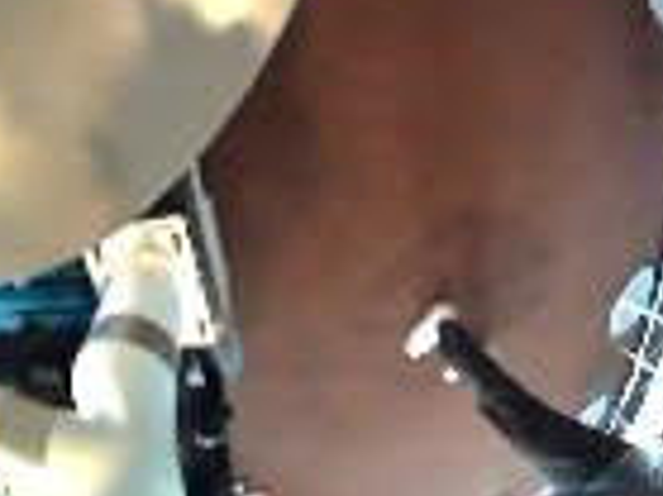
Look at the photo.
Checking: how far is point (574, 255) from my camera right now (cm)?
About 169.9 cm.
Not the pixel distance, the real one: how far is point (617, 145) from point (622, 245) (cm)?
About 71.8 cm.
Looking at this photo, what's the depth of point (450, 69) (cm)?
About 108.7 cm.
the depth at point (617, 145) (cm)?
About 147.6 cm.
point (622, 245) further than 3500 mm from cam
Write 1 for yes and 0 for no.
0
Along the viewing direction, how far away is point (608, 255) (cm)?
About 181.5 cm.
